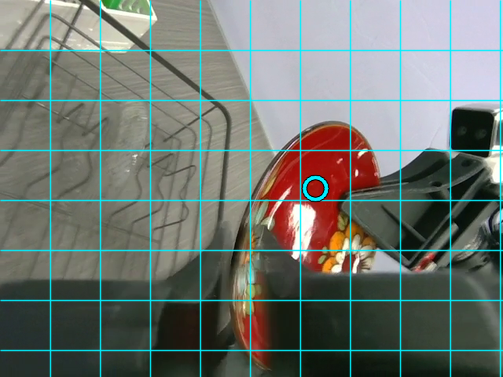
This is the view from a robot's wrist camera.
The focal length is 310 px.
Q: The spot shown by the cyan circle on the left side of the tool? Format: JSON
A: {"estimate": false}
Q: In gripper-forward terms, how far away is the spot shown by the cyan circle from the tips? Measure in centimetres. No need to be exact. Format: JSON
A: {"estimate_cm": 5}
